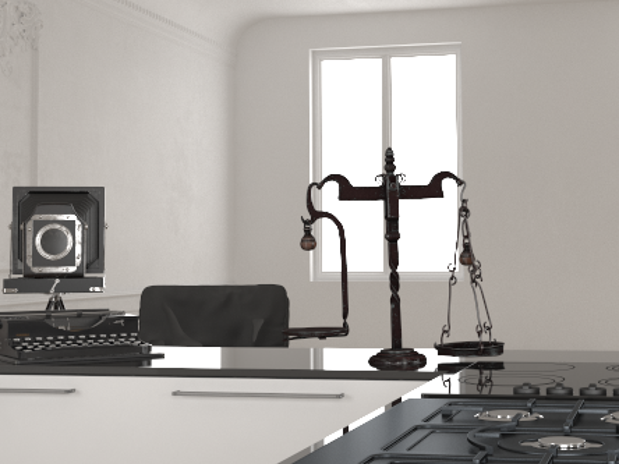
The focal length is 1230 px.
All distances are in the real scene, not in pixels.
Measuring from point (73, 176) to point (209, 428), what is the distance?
7968mm

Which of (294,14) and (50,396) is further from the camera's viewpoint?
(294,14)

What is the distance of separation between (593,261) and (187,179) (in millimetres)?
4355

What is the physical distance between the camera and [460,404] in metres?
1.95

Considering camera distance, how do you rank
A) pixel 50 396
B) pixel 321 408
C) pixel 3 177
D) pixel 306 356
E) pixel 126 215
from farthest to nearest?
pixel 126 215, pixel 3 177, pixel 306 356, pixel 50 396, pixel 321 408

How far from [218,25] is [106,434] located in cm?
1103

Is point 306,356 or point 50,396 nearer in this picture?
point 50,396

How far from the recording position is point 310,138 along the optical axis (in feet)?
45.6

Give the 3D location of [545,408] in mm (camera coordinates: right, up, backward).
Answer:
(347, -259, -1802)

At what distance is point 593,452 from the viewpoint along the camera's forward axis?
4.82ft

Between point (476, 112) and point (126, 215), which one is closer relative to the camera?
point (126, 215)

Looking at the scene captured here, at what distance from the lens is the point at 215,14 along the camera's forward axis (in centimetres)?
1317

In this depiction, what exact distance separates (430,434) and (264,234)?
12.4 meters

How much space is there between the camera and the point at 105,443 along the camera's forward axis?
2747 millimetres

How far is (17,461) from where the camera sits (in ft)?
9.21

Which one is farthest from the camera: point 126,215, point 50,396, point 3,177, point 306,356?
point 126,215

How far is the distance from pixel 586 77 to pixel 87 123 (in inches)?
215

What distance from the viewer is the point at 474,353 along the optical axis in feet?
8.99

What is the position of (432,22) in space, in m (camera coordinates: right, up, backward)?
(1.37, 2.32, -13.50)

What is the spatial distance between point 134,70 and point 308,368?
9.24 m

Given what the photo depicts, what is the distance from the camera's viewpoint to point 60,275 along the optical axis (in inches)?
261

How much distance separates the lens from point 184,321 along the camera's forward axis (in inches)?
268

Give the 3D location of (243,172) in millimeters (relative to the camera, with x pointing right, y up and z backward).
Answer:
(-749, 688, -14104)
